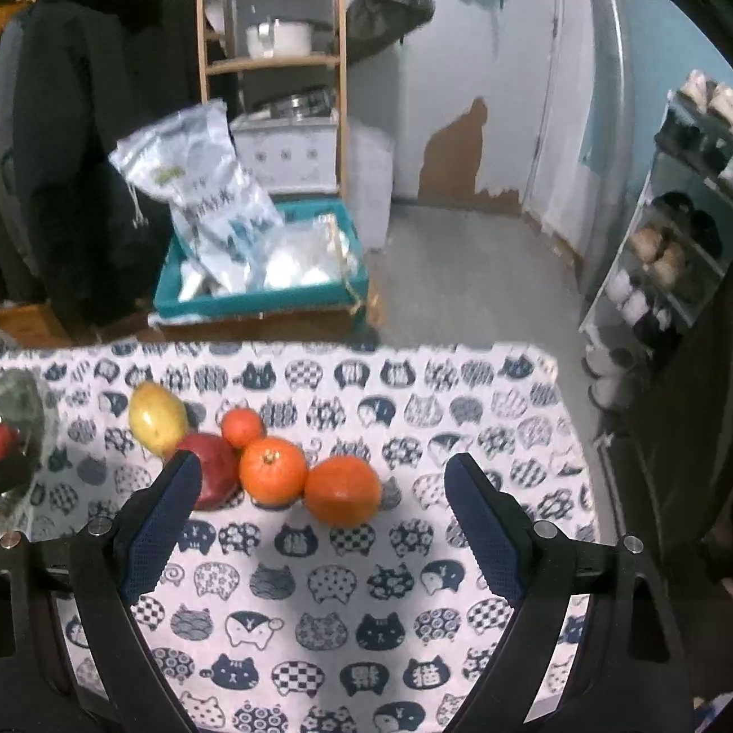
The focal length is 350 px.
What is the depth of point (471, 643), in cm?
20.7
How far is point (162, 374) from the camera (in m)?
0.39
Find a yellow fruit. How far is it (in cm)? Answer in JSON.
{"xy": [157, 416], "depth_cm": 30.2}
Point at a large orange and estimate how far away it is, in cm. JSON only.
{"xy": [341, 494], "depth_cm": 26.9}
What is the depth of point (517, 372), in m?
0.37
